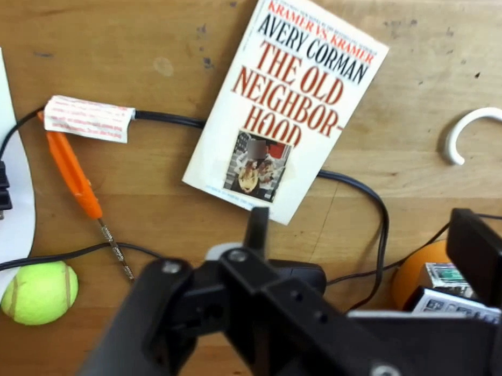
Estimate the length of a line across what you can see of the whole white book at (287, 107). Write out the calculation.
Physical span ≈ 18.1 cm
Endpoints: (244, 207), (329, 12)
Span in pixels = √((329 − 244)² + (207 − 12)²) = 213 px
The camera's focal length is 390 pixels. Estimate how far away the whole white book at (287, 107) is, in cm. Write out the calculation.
Depth = focal length × physical span / span in pixels = 390 × 18.1 / 213 = 33.1 cm
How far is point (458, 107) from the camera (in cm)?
36.0
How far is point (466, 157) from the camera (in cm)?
38.5
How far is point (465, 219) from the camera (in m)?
0.149
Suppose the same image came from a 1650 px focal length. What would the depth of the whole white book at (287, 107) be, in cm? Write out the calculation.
Depth = focal length × physical span / span in pixels = 1650 × 18.1 / 213 = 140.2 cm
